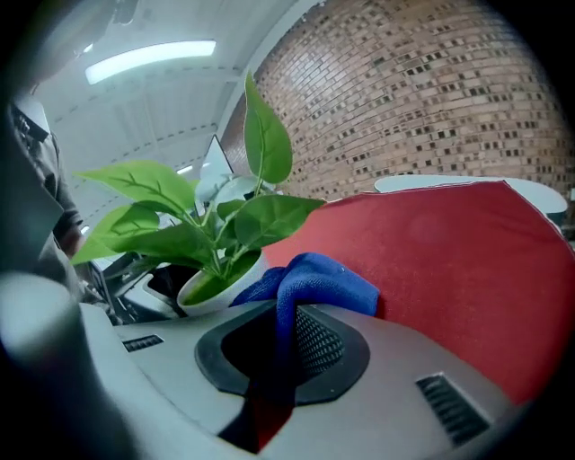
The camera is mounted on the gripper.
Query: Estimate the distance from the camera to the spot at 236,132.
Result: approximately 2.38m
Query: Verify: the spot at 236,141 has smaller depth from the camera than the spot at 403,161. Write 1 for yes and 0 for no.
Result: 0
Query: Estimate how far from the lens the spot at 232,155 is.
Result: approximately 2.99m
Query: What distance is the spot at 204,119 from the camera at?
Result: approximately 2.50m
Query: Could you tell me how far apart the spot at 232,155 and the spot at 236,132 really are?
Result: approximately 0.70m
Query: From the camera, how far is the spot at 330,154?
Result: approximately 1.42m
Query: How far does the spot at 197,131 lie from the point of view of this shot?
Result: approximately 2.71m
Query: What's the length of the vector from the spot at 197,131 to the spot at 204,119?
Result: approximately 0.40m
